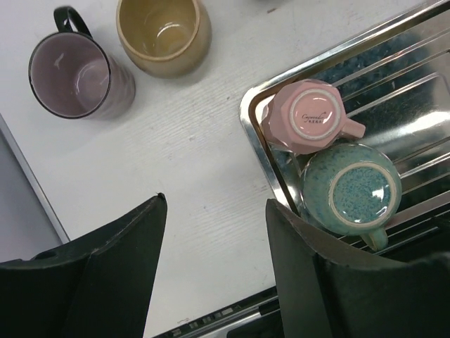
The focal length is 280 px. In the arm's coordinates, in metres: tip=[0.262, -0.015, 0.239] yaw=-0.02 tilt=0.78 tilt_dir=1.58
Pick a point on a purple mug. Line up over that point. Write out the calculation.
Purple mug: pixel (77, 81)
Spot straight below the gripper: (226, 166)
Offset right in the image ≈ -0.201 m
Offset up in the image ≈ 0.112 m
Image right, in the arm's axes = (cos(yaw), sin(yaw)) = (cos(-0.02), sin(-0.02)) = (1.000, -0.020)
Image up, in the arm's axes = (-sin(yaw), cos(yaw)) = (0.020, 1.000)
Move = offset right × image right + offset up × image up = -0.201 × (1.000, -0.020) + 0.112 × (0.020, 1.000) = (-0.199, 0.116) m
Goal = tip + move = (0.262, -0.015) + (-0.199, 0.116) = (0.063, 0.101) m
Length of the move = √((-0.199)² + 0.116²) = 0.230 m
Already lined up (within 0.02 m)? 0.230 ≥ 0.02, so no
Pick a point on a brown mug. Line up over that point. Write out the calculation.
Brown mug: pixel (164, 35)
Spot straight below the gripper: (226, 166)
Offset right in the image ≈ -0.079 m
Offset up in the image ≈ 0.166 m
Image right, in the arm's axes = (cos(yaw), sin(yaw)) = (cos(-0.02), sin(-0.02)) = (1.000, -0.020)
Image up, in the arm's axes = (-sin(yaw), cos(yaw)) = (0.020, 1.000)
Move = offset right × image right + offset up × image up = -0.079 × (1.000, -0.020) + 0.166 × (0.020, 1.000) = (-0.076, 0.168) m
Goal = tip + move = (0.262, -0.015) + (-0.076, 0.168) = (0.186, 0.153) m
Length of the move = √((-0.076)² + 0.168²) = 0.184 m
Already lined up (within 0.02 m)? 0.184 ≥ 0.02, so no
